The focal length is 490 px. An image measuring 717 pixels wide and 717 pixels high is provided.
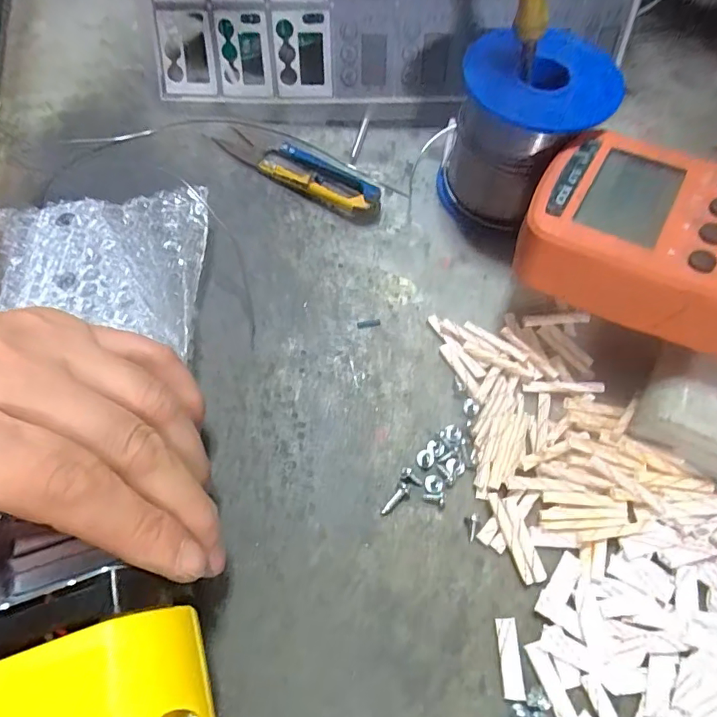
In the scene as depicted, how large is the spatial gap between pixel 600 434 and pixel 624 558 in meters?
0.05

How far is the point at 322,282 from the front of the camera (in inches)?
9.02

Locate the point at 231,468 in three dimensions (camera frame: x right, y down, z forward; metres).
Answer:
(-0.049, 0.043, 0.189)

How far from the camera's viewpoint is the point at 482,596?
172 millimetres

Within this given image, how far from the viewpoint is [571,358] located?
212 millimetres

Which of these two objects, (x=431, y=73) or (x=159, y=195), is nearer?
(x=159, y=195)

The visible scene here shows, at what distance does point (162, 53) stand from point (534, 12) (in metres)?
0.19

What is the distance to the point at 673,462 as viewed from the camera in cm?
18.7

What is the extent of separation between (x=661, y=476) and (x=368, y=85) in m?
0.23

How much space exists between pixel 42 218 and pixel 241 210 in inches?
3.46

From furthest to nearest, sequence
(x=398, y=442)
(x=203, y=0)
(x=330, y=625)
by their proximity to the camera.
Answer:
(x=203, y=0)
(x=398, y=442)
(x=330, y=625)

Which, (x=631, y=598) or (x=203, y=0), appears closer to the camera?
(x=631, y=598)

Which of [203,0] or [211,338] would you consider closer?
[211,338]

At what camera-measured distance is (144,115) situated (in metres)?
0.27

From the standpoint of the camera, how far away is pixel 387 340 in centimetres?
21.6

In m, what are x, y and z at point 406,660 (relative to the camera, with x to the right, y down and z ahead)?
(0.016, 0.100, 0.162)

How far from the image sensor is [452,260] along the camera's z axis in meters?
0.24

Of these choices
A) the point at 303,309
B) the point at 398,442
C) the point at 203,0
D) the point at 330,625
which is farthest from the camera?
the point at 203,0

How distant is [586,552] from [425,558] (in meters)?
0.06

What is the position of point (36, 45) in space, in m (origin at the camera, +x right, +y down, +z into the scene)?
(-0.194, -0.188, 0.295)

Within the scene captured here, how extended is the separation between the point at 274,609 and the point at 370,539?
4.0cm

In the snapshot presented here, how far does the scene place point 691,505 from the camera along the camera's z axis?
18.2cm

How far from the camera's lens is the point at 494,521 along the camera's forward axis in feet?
0.59
